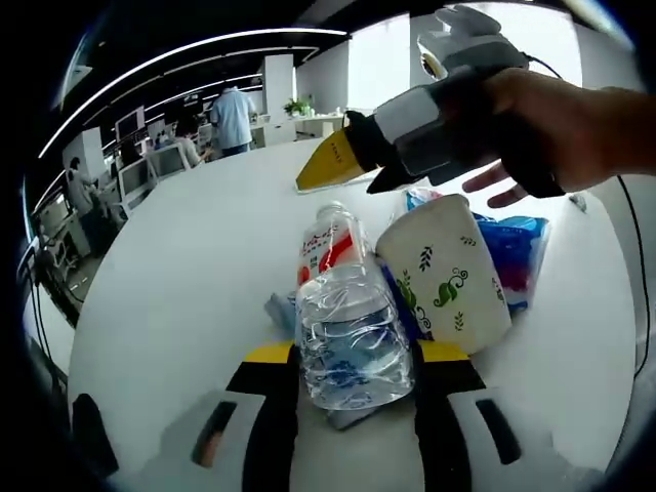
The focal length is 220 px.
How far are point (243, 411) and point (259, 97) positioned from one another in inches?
235.86

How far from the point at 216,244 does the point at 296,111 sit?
11.451 ft

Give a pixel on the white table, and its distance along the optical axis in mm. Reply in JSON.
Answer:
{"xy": [185, 276], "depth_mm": 194}

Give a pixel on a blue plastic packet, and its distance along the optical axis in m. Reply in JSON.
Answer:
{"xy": [518, 256], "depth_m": 0.122}

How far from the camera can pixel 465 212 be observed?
104mm

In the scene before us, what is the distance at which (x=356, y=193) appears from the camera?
34.7 centimetres

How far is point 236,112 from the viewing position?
1.746 m

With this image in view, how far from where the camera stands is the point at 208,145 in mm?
2098

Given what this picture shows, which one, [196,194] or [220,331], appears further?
[196,194]

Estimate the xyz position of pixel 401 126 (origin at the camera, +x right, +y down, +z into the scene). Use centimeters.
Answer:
(2.8, -6.6, 9.8)

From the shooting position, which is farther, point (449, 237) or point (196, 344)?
point (196, 344)

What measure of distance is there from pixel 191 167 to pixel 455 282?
2286 millimetres

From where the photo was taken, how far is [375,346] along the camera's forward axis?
10.0cm

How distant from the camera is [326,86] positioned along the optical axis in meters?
4.006

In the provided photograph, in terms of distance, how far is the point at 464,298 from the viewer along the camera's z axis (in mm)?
94

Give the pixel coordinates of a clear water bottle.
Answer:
(349, 328)

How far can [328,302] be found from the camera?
11.2 cm

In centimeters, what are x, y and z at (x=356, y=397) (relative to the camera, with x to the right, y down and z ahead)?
(0.4, 7.2, 9.0)

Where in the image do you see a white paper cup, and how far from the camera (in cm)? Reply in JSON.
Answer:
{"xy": [446, 272], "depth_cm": 9.7}

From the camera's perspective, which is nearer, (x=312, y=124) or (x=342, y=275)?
(x=342, y=275)

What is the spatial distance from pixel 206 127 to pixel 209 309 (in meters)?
3.099
